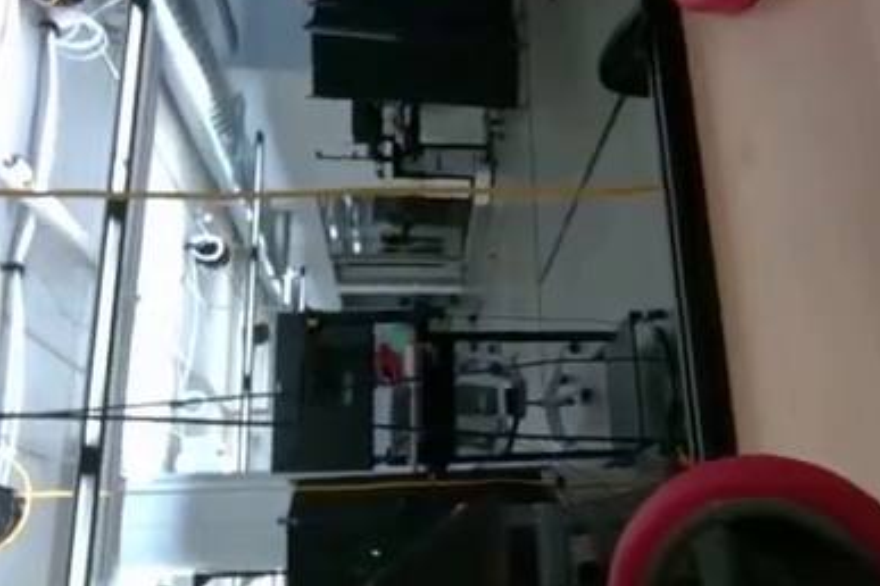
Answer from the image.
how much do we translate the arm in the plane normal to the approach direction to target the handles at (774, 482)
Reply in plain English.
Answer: 1.8 cm right and 1.6 cm up.
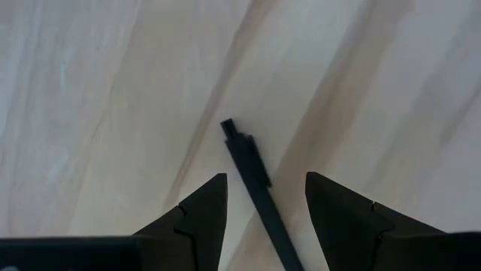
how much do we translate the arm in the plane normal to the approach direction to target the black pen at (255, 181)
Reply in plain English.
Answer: 0.3 cm left and 1.0 cm down.
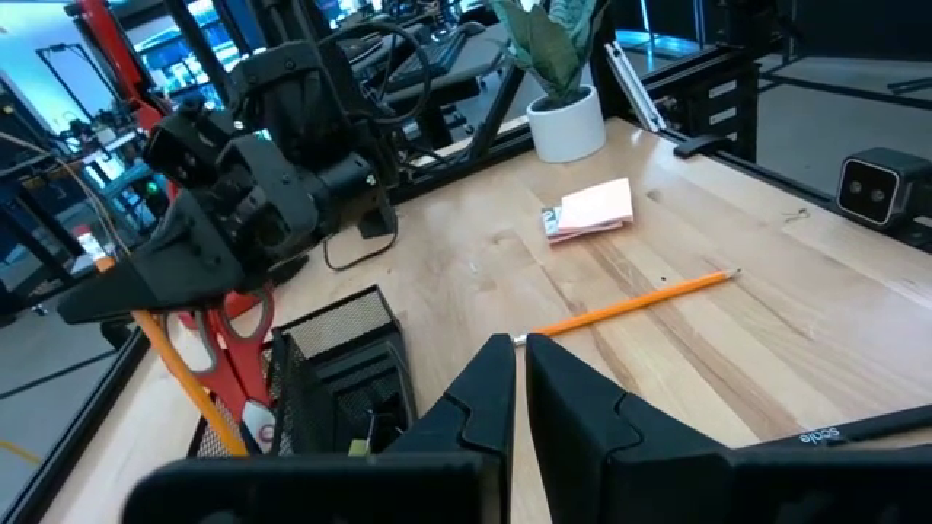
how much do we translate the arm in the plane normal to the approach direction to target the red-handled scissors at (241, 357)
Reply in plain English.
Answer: 14.9 cm left and 9.2 cm down.
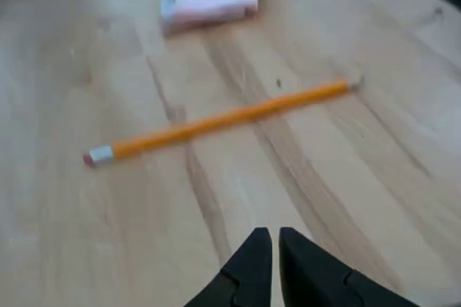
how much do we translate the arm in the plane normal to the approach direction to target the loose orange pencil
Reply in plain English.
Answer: 1.8 cm left and 1.7 cm up.
